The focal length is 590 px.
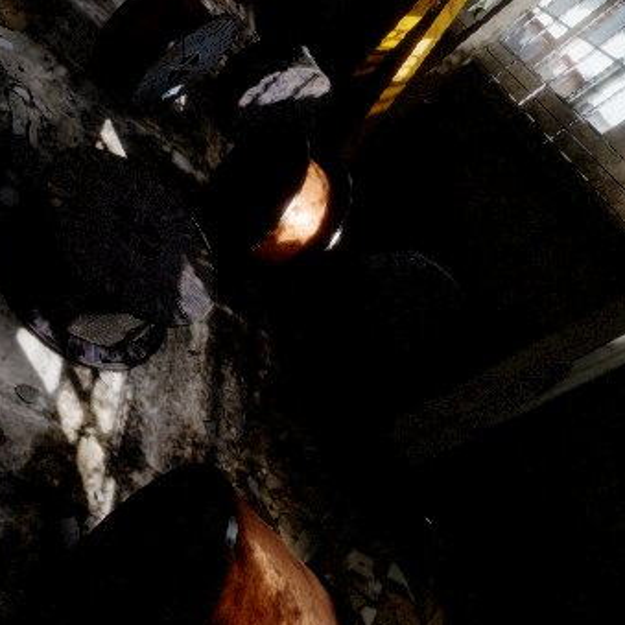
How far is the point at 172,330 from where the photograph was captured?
6.55 metres

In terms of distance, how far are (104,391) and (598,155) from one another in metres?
11.5

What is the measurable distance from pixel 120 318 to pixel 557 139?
11894 millimetres

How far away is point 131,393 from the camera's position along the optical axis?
556 centimetres

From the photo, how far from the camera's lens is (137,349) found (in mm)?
5868

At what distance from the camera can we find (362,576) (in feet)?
20.3

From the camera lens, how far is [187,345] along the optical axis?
662 centimetres

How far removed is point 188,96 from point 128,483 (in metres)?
7.93

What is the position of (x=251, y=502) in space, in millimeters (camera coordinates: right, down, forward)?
(-670, 1855, 6137)

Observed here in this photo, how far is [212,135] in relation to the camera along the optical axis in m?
10.5

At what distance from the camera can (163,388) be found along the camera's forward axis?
596cm

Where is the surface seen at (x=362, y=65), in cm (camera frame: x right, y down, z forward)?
(109, -579, 1351)

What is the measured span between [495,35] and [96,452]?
11.8m

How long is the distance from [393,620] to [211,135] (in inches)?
311

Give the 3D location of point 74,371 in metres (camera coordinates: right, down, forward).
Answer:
(-2.16, 0.53, 5.13)

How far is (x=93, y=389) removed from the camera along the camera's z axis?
5199 millimetres

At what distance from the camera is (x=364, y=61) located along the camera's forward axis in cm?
1345

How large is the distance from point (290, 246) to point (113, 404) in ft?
10.4
